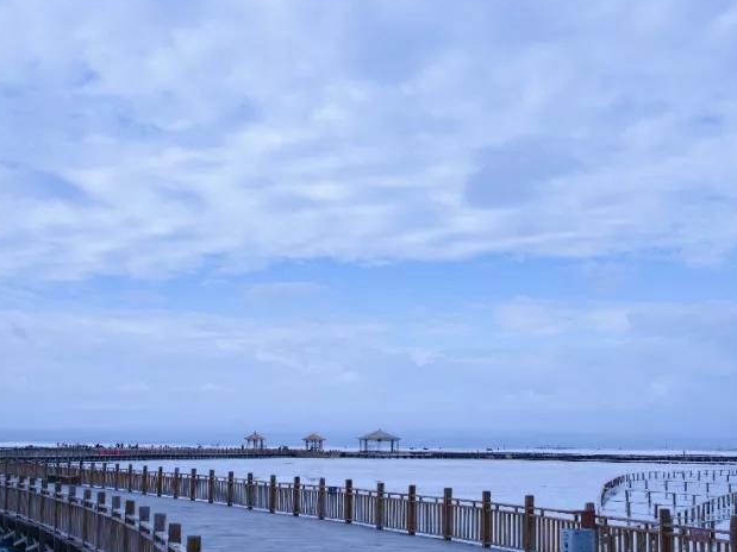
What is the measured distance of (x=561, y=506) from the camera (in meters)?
63.2

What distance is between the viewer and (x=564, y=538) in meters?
19.8

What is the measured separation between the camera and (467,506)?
2502 cm

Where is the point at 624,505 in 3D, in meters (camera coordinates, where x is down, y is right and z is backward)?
(16.90, 18.85, -72.80)

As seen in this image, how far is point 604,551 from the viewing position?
1962cm

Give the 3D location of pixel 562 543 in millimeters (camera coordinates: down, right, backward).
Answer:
(5373, 3900, -19897)

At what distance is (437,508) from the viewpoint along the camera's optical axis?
26622mm

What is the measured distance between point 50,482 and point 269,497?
21610 mm

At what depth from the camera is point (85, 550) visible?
26317 mm

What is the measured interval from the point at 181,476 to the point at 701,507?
116ft

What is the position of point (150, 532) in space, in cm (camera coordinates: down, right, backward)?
(470, -397, -1838)

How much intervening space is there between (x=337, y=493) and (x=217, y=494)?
1006 cm

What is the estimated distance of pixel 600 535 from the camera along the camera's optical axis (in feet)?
65.2

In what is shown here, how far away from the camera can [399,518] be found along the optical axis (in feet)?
92.4

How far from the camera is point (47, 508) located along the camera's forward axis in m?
31.9

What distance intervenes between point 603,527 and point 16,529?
2564 centimetres
